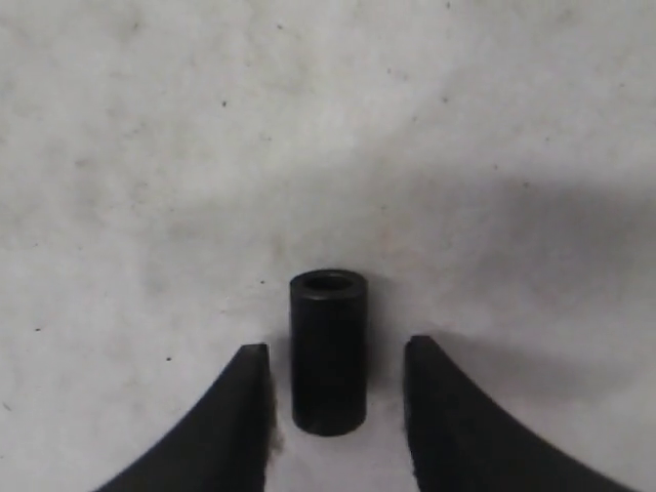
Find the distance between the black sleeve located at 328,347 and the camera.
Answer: I'd say 10.1 centimeters.
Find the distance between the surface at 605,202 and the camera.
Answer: I'd say 10.7 centimeters.
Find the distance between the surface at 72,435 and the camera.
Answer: I'd say 13.8 centimeters.
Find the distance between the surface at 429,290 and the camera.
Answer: I'd say 11.6 centimeters.
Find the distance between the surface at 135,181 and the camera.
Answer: I'd say 11.7 centimeters.
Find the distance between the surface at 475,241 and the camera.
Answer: I'd say 11.2 centimeters.
